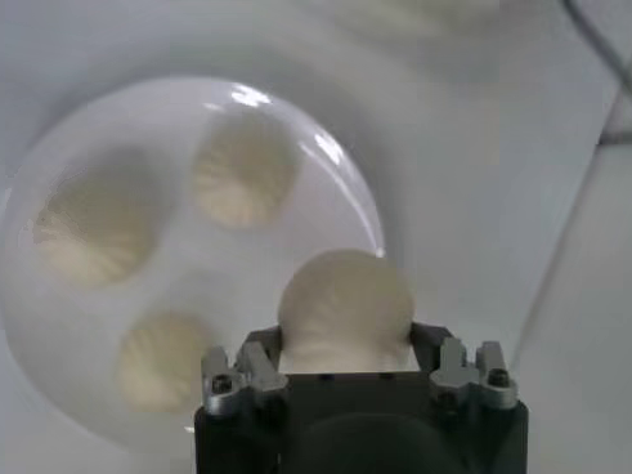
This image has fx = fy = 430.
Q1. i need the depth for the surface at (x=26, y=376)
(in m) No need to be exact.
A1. 0.26 metres.

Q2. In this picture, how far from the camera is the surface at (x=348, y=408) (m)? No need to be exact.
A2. 0.15 metres.

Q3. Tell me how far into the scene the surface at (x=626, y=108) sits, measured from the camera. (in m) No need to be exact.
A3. 0.29 metres.

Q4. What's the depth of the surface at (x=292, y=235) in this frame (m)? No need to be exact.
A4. 0.27 metres.

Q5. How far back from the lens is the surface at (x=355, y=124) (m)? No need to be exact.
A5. 0.27 metres.

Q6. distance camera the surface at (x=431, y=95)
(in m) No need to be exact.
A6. 0.27 metres.

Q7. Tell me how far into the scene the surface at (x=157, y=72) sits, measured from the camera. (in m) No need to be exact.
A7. 0.26 metres.

